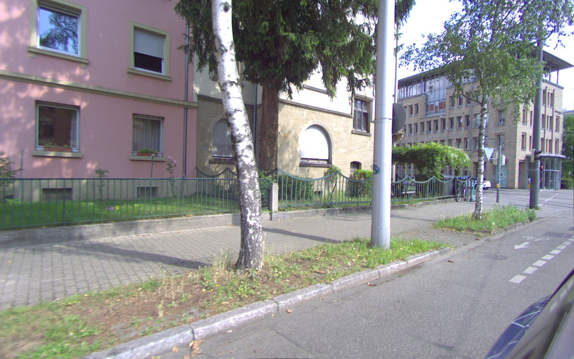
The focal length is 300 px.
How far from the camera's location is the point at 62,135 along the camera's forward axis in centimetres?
1396

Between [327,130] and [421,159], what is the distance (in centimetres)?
604

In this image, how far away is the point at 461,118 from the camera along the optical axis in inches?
1791

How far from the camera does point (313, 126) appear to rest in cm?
1497

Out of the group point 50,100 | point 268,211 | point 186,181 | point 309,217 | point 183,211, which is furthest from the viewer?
point 50,100

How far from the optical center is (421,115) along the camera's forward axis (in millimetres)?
50676

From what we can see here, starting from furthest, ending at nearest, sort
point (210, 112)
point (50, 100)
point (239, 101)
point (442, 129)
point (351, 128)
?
point (442, 129)
point (351, 128)
point (210, 112)
point (50, 100)
point (239, 101)

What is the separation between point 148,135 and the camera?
12343 mm

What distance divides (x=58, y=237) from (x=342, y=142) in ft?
43.5

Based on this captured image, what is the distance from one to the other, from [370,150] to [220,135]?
8.91m

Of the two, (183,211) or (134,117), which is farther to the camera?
(134,117)

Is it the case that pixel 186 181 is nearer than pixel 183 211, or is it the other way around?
pixel 186 181

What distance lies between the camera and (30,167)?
9600 millimetres

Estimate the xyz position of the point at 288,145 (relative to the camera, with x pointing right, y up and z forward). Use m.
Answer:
(0.26, 1.36, 13.72)

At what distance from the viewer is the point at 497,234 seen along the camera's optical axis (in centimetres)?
822

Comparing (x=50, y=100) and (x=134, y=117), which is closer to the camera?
(x=50, y=100)

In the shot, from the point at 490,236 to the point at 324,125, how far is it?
353 inches

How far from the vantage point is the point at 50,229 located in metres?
5.37

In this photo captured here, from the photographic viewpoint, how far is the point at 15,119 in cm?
933

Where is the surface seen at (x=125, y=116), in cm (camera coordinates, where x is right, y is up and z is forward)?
(-599, 218, 1128)

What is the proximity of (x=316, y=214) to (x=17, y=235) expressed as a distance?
696 centimetres

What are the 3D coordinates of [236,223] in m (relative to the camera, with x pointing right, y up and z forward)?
(-1.19, -1.15, 7.53)

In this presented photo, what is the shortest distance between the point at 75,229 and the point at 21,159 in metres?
6.19
